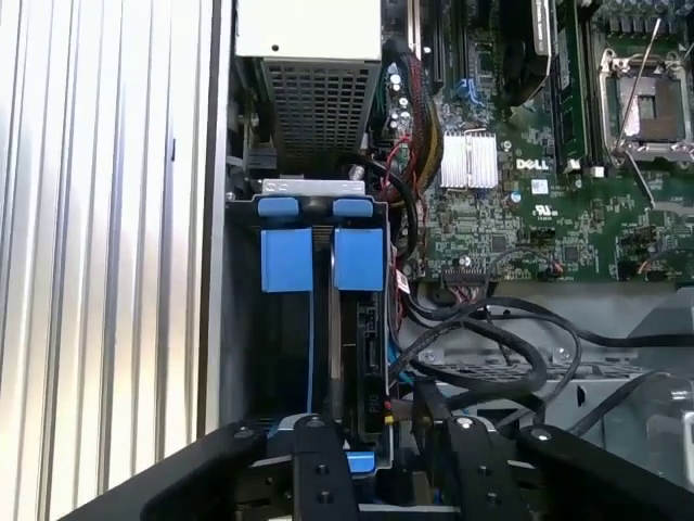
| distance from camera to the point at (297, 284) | 7.0 inches |
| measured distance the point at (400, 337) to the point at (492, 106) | 7.7 inches |
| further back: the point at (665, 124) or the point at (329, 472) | the point at (665, 124) |
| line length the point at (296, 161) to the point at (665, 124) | 11.9 inches |
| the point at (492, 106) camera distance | 13.3 inches |
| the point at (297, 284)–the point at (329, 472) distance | 3.8 inches |
